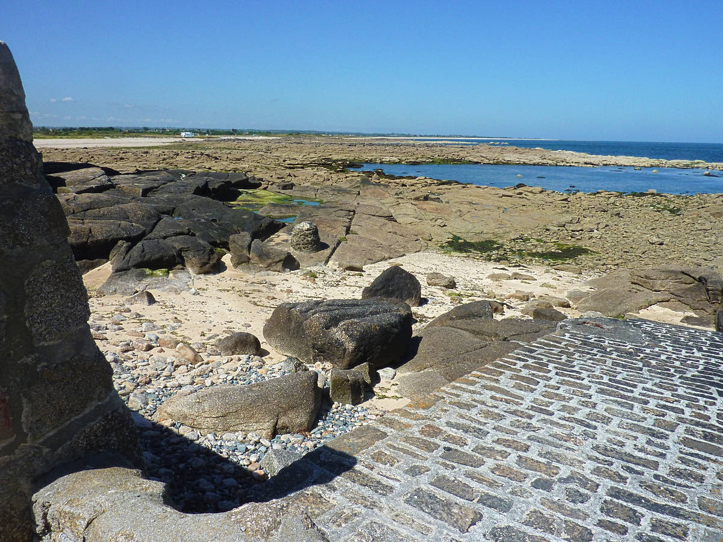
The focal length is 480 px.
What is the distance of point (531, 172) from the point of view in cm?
4772

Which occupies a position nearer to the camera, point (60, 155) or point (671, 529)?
point (671, 529)

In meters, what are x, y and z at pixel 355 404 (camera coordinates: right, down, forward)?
(-0.07, 1.62, 5.86)

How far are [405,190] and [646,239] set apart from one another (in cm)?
1253

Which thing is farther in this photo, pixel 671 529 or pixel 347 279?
pixel 347 279

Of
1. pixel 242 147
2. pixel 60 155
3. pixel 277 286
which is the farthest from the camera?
pixel 242 147

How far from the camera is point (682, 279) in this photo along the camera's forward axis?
10.6m

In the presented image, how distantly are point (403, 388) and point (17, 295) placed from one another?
451 centimetres

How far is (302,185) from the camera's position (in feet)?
87.0

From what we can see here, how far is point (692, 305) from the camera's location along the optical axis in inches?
392

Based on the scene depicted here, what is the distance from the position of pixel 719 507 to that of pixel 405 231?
14.8m

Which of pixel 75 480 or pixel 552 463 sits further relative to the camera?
pixel 552 463

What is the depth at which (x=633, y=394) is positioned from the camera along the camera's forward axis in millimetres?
4707

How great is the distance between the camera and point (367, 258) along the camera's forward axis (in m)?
13.8

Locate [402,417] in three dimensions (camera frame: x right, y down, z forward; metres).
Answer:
(0.35, 1.26, 4.15)

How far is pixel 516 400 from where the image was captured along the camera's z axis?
14.7 feet

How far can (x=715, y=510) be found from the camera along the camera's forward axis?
3051 millimetres

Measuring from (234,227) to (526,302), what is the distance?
8.89 m

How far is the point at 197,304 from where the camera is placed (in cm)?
910

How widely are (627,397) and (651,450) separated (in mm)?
976

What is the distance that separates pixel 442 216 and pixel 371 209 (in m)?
3.10

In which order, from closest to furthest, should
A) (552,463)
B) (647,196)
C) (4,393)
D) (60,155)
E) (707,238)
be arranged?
(4,393) < (552,463) < (707,238) < (647,196) < (60,155)

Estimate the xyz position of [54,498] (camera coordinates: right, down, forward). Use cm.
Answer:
(-162, 121, 256)
